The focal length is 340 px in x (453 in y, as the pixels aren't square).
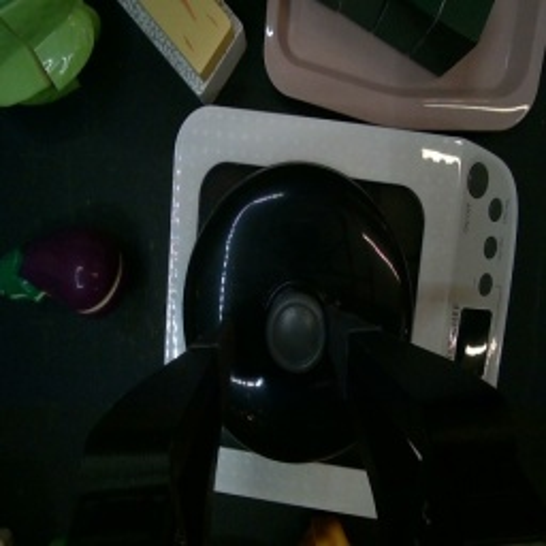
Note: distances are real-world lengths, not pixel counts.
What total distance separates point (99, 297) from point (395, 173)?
0.16 m

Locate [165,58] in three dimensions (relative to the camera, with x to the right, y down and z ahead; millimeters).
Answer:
(-63, -94, 193)

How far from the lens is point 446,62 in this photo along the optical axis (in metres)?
0.17

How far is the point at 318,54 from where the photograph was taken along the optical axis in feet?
0.62

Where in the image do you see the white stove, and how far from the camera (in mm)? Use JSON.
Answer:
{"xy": [459, 182], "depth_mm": 166}

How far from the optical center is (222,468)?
0.575 feet

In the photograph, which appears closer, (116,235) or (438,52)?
(438,52)

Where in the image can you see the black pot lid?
(297, 299)

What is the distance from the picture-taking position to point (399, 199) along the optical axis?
16.7 centimetres

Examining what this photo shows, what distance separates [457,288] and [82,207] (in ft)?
0.71

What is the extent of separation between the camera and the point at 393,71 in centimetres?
18.7

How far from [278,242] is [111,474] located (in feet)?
0.30

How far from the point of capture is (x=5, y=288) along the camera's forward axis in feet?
0.60

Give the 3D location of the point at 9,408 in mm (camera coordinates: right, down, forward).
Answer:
(-172, 65, 215)

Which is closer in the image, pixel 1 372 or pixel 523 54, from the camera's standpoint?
pixel 523 54

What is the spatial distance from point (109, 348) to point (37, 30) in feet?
0.44

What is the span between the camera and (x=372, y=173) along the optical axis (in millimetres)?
165

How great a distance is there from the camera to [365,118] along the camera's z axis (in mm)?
186
